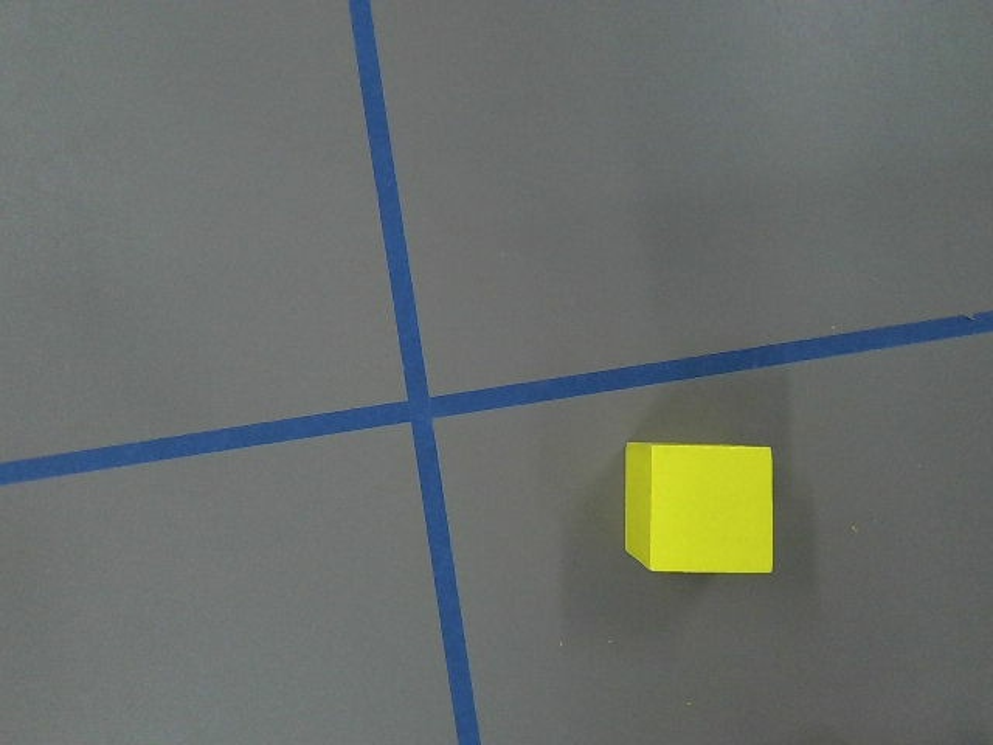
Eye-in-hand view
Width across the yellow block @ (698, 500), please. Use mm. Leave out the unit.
62

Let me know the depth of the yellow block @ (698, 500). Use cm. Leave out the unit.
28.8

